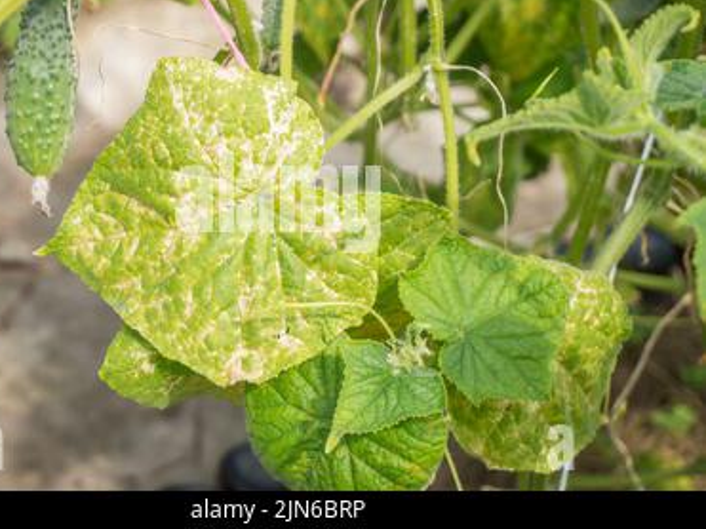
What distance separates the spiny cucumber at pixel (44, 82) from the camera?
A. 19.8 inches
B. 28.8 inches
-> B. 28.8 inches
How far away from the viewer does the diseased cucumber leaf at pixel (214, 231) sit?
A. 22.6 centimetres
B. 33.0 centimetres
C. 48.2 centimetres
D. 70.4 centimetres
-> D. 70.4 centimetres
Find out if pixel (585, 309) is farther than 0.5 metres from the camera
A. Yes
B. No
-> A. Yes
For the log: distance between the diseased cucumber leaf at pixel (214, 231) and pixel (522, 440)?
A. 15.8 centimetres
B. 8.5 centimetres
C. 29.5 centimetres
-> A. 15.8 centimetres
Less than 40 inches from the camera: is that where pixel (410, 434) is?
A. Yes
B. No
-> A. Yes
